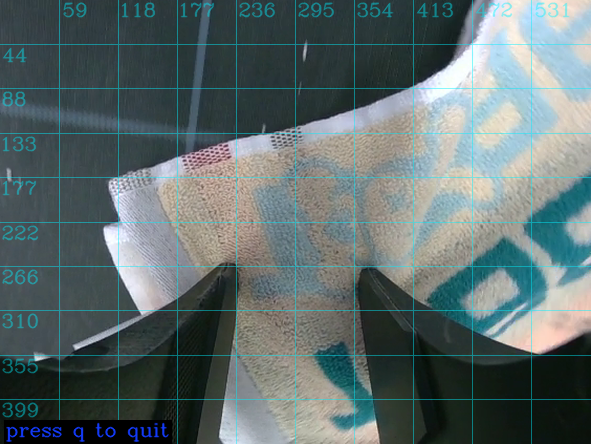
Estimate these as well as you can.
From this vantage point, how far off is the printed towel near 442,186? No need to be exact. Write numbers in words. one hundred forty-two millimetres
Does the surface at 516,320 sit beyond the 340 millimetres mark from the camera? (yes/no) no
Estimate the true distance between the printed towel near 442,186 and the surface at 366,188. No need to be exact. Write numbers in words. twenty-seven millimetres
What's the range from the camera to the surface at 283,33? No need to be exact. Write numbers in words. one hundred forty millimetres
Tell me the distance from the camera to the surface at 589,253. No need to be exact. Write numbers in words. one hundred forty-five millimetres
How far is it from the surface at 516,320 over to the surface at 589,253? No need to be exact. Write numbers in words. thirty-six millimetres
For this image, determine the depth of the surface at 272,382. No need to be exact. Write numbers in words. one hundred fifty-eight millimetres
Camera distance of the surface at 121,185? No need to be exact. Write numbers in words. one hundred forty-eight millimetres
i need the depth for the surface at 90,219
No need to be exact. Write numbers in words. one hundred fifty-two millimetres
